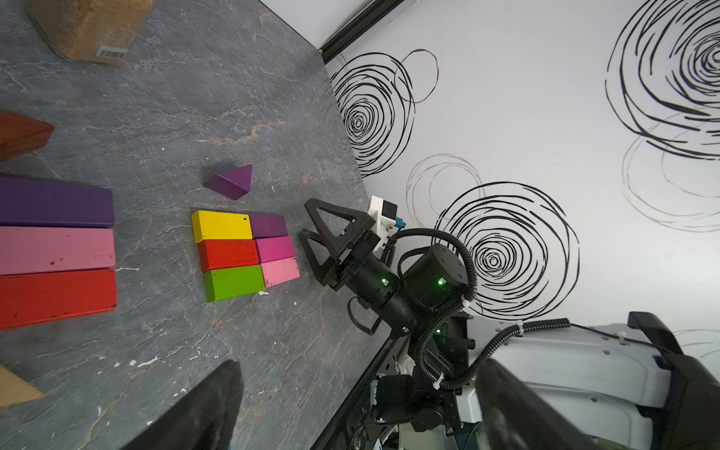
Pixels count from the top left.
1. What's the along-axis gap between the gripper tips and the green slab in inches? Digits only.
6.1
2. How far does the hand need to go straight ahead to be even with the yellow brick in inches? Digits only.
7.2
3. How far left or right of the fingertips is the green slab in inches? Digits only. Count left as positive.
+5.3
